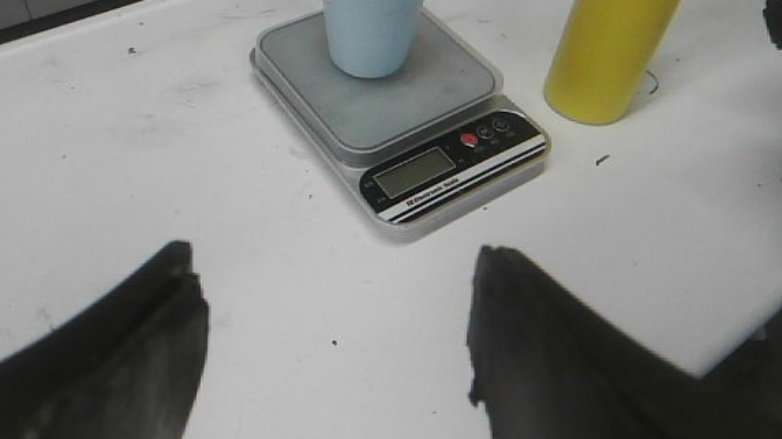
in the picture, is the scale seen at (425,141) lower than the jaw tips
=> No.
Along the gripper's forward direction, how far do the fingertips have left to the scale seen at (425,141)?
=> 33.1 cm.
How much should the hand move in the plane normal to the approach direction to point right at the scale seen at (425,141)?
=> Right by 5.9 cm, then down by 8.9 cm.
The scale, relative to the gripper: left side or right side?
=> Right.
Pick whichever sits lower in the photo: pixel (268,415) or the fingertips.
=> Pixel (268,415).
